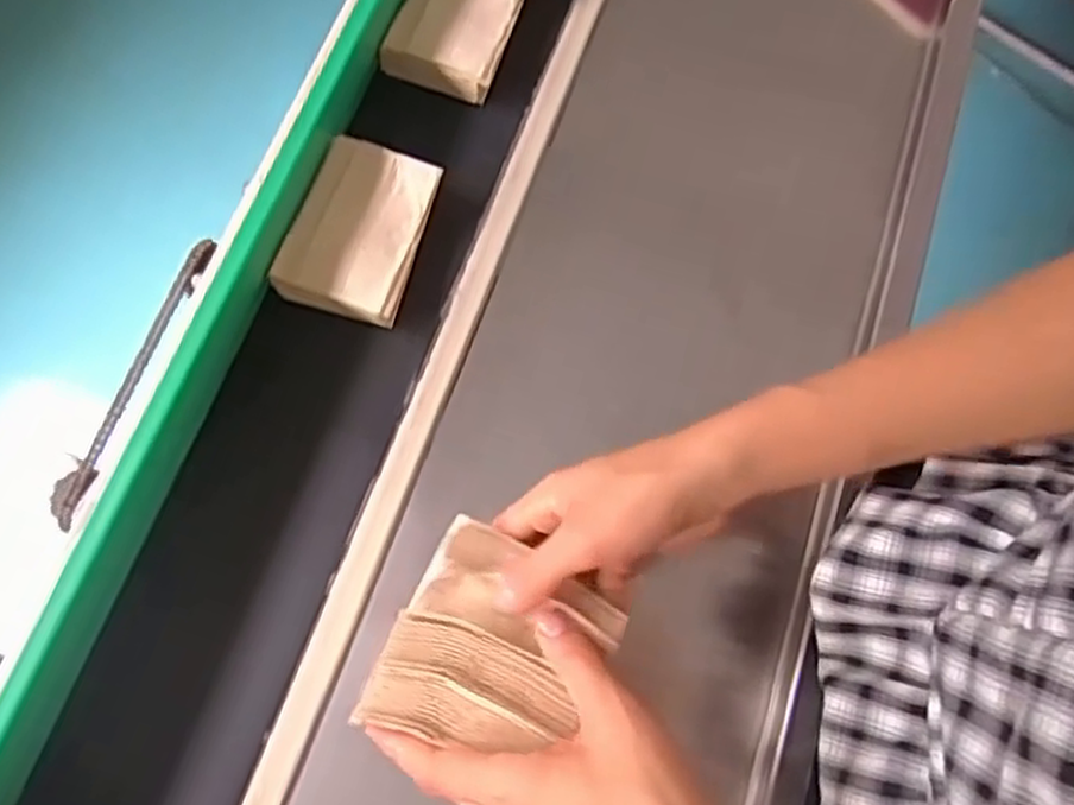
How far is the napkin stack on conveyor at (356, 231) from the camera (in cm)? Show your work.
Edges: (382, 146), (326, 312)
True size ≈ 10.7 cm
Size in the image = sqrt((382 - 326)^2 + (312 - 146)^2) = 175 px
Focal length ≈ 910 px
Depth = focal length * true size / size in the image = 910 * 10.7 / 175 = 55.6 cm
